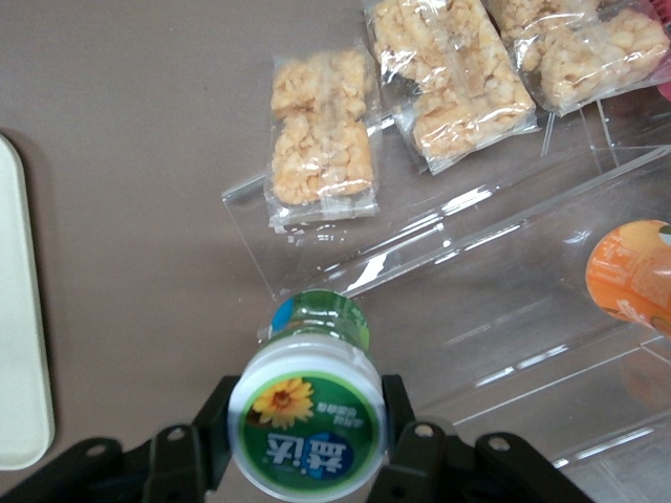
what depth is the green gum at (303, 424) at
(a) 0.030 m
(b) 0.061 m
(c) 0.128 m
(d) 0.265 m

c

Find the distance between pixel (297, 438) and the camera.
(a) 0.129 m
(b) 0.228 m

a

What is the distance between pixel (121, 427) and the green gum at (303, 424), measured point to point?
(a) 0.415 m
(b) 0.637 m
(c) 0.980 m
(d) 0.270 m

d

Tell me how far into the scene pixel (561, 430) sits, measured from the camera.
(a) 1.032 m
(b) 0.571 m
(c) 1.866 m
(d) 0.316 m

d

